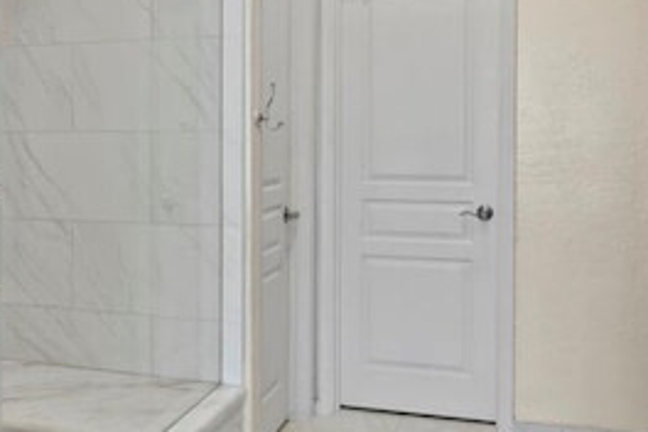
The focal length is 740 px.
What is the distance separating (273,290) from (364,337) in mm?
554

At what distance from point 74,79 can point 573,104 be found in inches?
80.1

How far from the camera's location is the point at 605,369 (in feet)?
10.3

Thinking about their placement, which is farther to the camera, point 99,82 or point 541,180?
point 541,180

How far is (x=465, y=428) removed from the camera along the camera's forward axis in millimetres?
3327

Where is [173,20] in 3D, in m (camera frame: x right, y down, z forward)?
(-0.45, -0.59, 2.15)

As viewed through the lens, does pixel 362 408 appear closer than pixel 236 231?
No

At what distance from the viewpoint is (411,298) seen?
3.38m

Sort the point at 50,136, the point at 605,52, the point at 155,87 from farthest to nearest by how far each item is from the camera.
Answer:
the point at 605,52, the point at 155,87, the point at 50,136

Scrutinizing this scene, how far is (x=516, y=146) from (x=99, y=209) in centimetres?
181

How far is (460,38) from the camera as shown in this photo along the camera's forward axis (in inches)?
125

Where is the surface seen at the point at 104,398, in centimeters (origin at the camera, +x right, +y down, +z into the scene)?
(-57, 46, 199)

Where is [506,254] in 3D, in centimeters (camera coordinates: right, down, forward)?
(75, 14, 316)

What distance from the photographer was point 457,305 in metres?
3.34

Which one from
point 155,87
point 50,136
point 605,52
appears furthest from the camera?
point 605,52

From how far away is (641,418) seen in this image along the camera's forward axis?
10.3 feet

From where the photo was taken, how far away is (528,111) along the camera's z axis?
3.08 meters

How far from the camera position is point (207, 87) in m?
2.25

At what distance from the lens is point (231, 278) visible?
231cm

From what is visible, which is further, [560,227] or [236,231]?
[560,227]

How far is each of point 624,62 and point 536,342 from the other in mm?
1192

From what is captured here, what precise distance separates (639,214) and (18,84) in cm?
241

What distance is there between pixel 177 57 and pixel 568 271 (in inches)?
72.4
